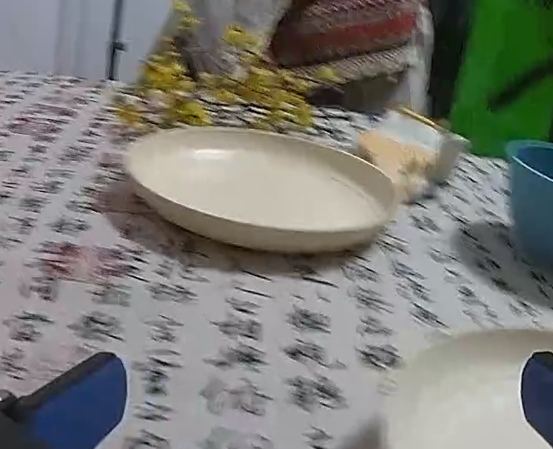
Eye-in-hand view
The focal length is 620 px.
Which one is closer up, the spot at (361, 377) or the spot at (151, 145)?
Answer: Looks like the spot at (361, 377).
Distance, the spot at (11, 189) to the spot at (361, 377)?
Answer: Close to 286 mm.
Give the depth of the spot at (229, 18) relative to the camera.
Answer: 1088 mm or so.
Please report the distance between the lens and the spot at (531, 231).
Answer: About 421 mm.
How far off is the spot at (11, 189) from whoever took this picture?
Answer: Maybe 423 mm.
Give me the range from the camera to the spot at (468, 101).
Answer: 742 mm.
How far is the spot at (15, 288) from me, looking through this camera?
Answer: The depth is 310 mm.
